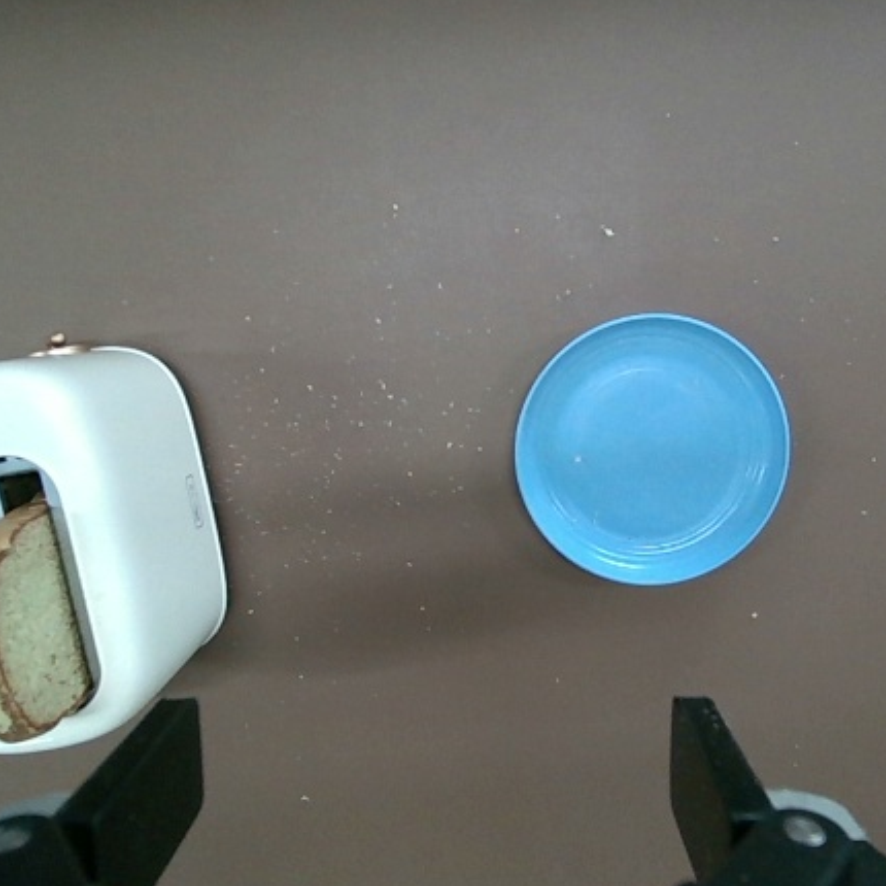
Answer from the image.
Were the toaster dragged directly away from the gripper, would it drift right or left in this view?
left
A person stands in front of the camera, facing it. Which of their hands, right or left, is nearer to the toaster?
right
